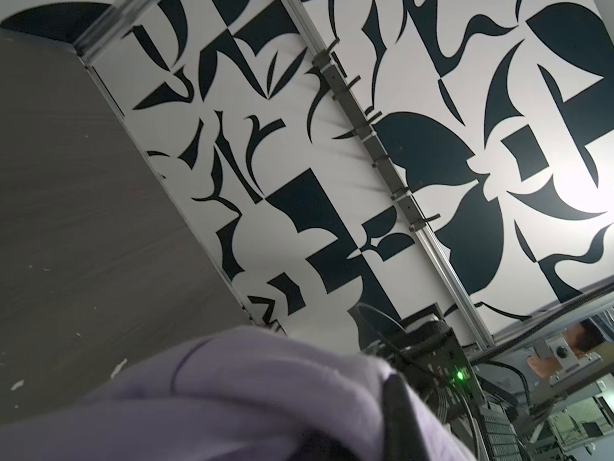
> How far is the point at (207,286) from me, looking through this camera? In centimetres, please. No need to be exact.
roughly 79 cm
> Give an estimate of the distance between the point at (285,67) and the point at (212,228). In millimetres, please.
roughly 406 mm
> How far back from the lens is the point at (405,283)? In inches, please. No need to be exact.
roughly 30 in
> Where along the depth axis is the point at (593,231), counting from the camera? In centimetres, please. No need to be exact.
roughly 61 cm
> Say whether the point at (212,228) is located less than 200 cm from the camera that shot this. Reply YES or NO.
YES
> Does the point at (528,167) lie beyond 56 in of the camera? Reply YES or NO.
NO
